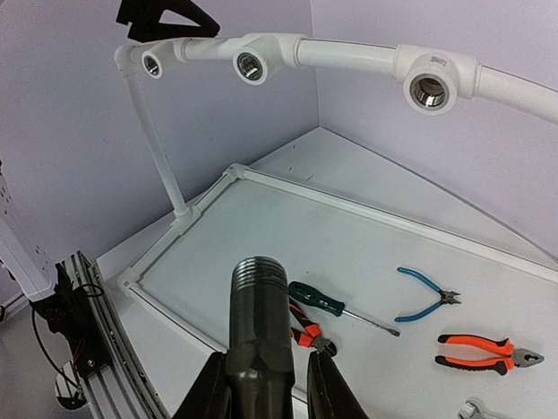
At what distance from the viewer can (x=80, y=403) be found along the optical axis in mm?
372

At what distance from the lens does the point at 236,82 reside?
65.9 centimetres

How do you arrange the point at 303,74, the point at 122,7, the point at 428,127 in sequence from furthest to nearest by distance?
the point at 303,74 → the point at 428,127 → the point at 122,7

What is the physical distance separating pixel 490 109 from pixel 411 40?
0.694 feet

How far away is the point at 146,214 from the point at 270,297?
2.154 ft

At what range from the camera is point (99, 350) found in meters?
0.437

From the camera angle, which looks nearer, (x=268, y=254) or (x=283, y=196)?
(x=268, y=254)

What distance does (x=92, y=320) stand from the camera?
481 millimetres

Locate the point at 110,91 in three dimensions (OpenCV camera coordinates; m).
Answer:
(-0.311, -0.219, 0.483)

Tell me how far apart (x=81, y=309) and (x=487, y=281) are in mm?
744

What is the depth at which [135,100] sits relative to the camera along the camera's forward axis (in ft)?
1.420

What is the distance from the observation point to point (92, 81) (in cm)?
45.0

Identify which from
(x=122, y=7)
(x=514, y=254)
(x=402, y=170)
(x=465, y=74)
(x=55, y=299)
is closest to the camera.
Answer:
(x=465, y=74)

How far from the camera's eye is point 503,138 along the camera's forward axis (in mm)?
483

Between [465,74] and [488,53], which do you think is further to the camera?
[488,53]

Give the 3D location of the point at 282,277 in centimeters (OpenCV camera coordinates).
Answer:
(0.1, 2.3, 10.1)

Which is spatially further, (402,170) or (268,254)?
(402,170)

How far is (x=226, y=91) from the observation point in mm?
656

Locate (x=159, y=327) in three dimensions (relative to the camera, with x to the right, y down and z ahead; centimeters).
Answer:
(-20.9, 20.7, 48.9)

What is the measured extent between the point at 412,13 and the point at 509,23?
0.199 m

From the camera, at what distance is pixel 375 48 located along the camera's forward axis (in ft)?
0.685

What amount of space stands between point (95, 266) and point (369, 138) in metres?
0.750

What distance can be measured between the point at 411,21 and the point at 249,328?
64.9 cm
